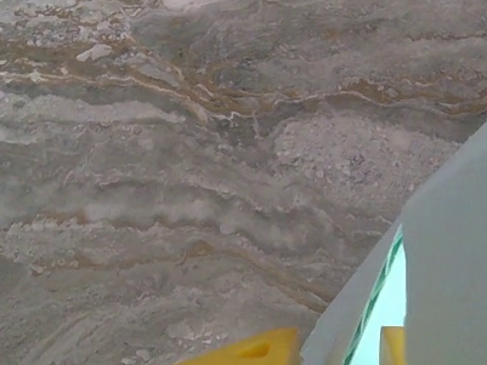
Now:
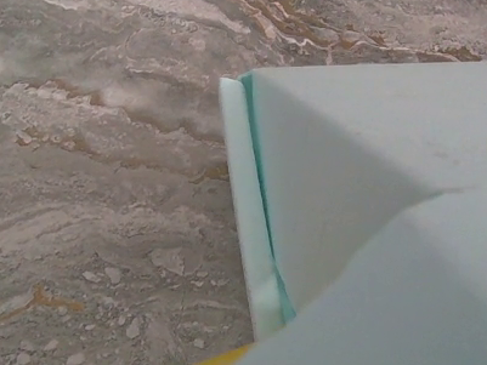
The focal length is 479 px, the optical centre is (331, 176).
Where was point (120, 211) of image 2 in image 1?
[132, 304]
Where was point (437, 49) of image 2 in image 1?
[341, 88]
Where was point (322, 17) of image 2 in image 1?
[240, 87]
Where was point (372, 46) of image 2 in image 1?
[287, 102]
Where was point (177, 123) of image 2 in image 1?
[152, 219]
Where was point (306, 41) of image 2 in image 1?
[233, 114]
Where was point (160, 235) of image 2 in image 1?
[168, 314]
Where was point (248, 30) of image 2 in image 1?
[183, 118]
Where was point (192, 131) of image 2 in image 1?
[166, 222]
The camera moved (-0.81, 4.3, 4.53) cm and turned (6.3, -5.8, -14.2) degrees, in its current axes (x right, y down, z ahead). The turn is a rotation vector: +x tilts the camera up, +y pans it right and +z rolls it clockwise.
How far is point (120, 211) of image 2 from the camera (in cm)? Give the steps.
In image 1: (132, 304)
Lens distortion: small
Without the rotation = (132, 304) rotated by (-6.3, 5.8, 14.2) degrees = (150, 308)
Parallax in y = 308 - 211 = 97 px
Pixels from centre = 308 - 176 = 132 px
Depth = (focal length * move down - pixels from centre * move ahead) / parallax = (479 * 4.3 - 132 * 4.53) / 97 = (2059.7 - 597.96) / 97 = 1461.74 / 97 = 15.1 cm
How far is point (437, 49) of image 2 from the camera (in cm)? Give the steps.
In image 1: (341, 88)
Lens distortion: small
Without the rotation = (341, 88) rotated by (-6.3, 5.8, 14.2) degrees = (404, 152)
Parallax in y = 152 - 49 = 103 px
Pixels from centre = 152 - 176 = -24 px
Depth = (focal length * move down - pixels from centre * move ahead) / parallax = (479 * 4.3 - (-24) * 4.53) / 103 = (2059.7 - (-108.72)) / 103 = 2168.42 / 103 = 21.1 cm
